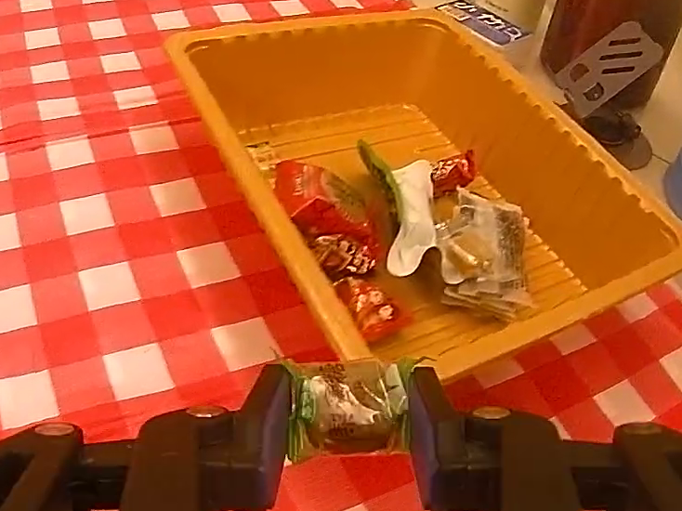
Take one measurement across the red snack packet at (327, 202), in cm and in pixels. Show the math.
Physical span ≈ 3.3 cm
Edges: (320, 234), (335, 174)
Span in pixels = √((335 − 320)² + (234 − 174)²) = 62 px
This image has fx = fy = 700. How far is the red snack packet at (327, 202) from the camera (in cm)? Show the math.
Distance = focal length × physical span ÷ span in pixels = 700 × 3.3 ÷ 62 = 37.3 cm
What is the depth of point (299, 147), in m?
0.448
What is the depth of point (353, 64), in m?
0.474
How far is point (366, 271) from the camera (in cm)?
37.0
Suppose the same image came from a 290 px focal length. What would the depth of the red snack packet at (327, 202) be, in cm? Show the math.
Distance = focal length × physical span ÷ span in pixels = 290 × 3.3 ÷ 62 = 15.4 cm
